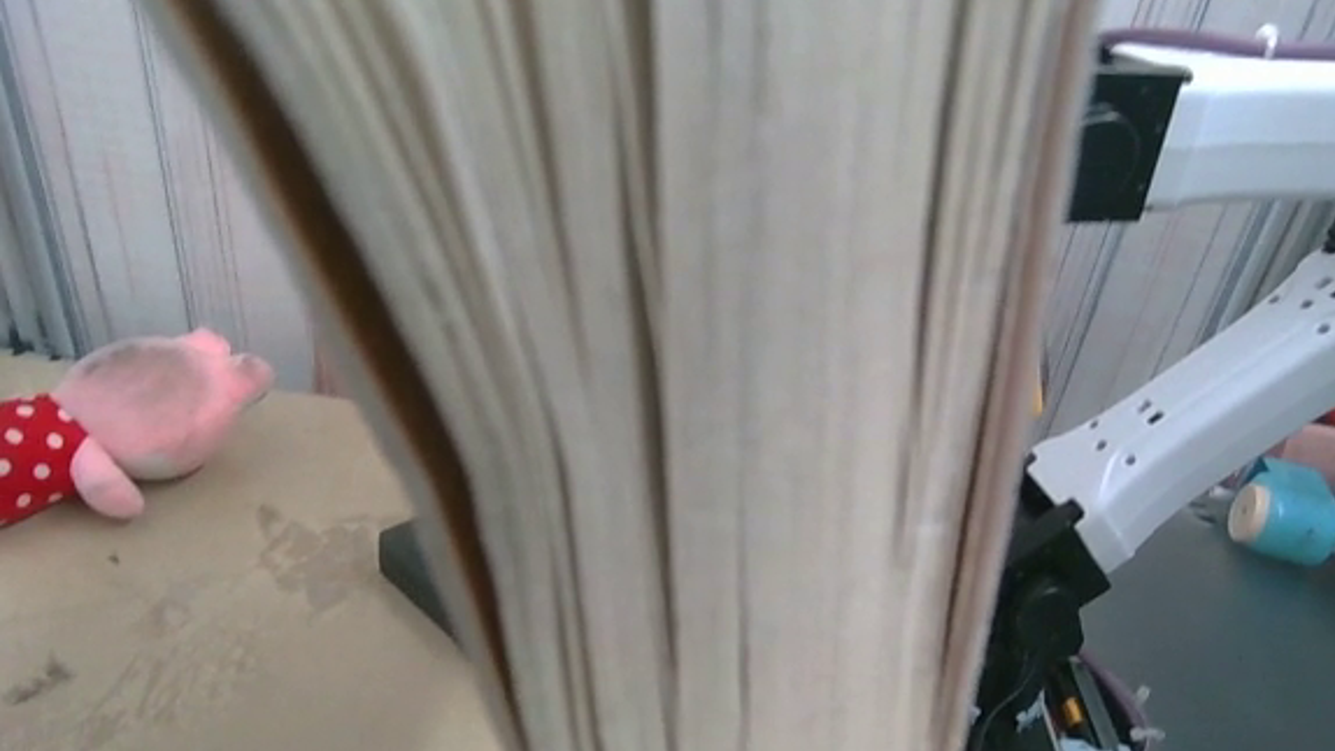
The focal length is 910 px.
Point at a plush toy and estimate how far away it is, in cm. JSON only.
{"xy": [143, 410], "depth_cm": 57.2}
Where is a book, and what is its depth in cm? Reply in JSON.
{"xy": [664, 201], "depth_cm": 4.5}
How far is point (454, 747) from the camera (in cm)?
46.9
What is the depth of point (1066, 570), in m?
0.451
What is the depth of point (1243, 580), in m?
0.732
